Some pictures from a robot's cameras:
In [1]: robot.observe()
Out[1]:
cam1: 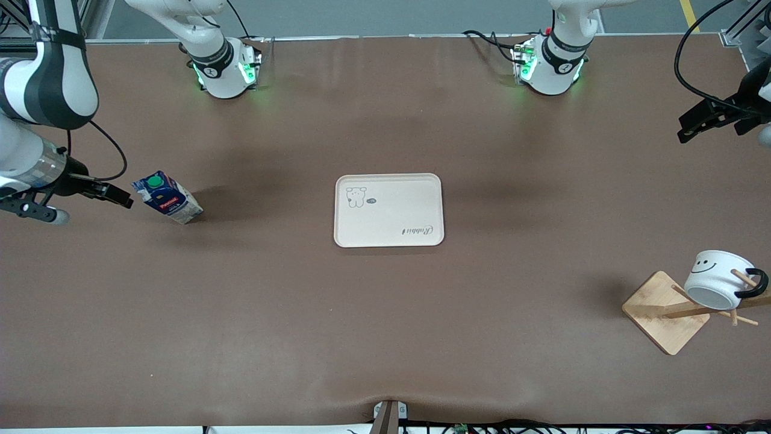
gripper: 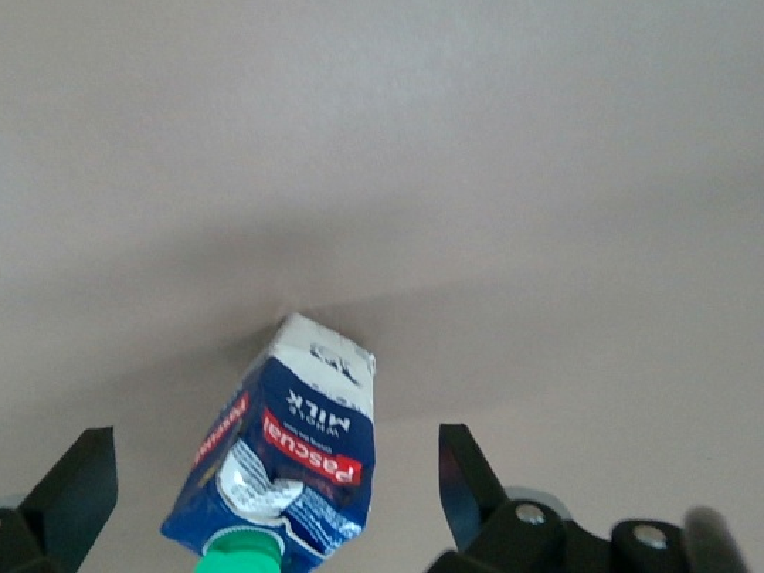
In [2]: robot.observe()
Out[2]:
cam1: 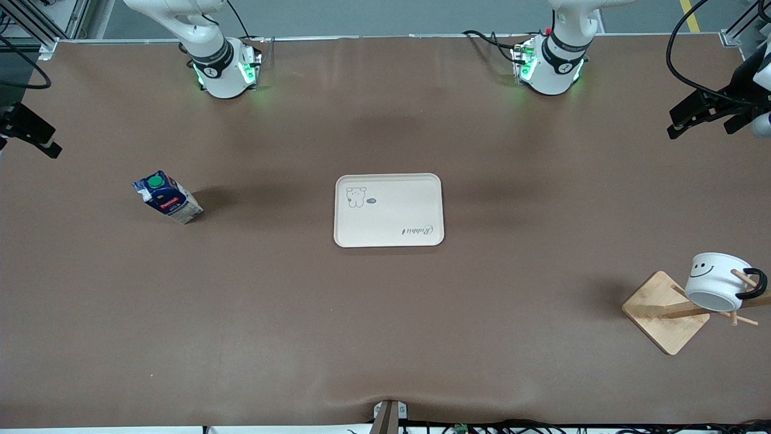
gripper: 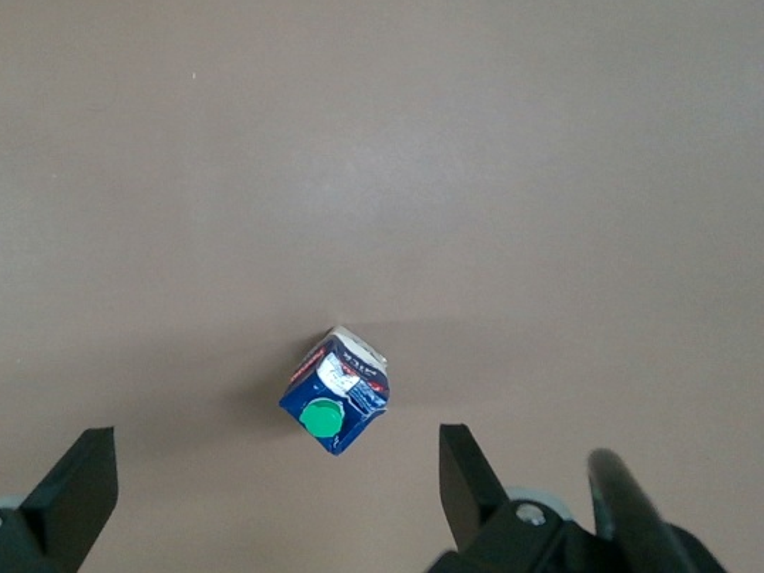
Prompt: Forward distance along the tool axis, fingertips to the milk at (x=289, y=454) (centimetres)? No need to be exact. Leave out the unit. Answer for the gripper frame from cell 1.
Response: 8

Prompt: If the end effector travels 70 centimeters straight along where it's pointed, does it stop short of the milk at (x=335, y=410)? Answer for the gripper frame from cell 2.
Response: No.

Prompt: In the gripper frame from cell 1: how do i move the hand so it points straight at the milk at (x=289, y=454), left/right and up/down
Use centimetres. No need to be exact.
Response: right by 0, down by 5

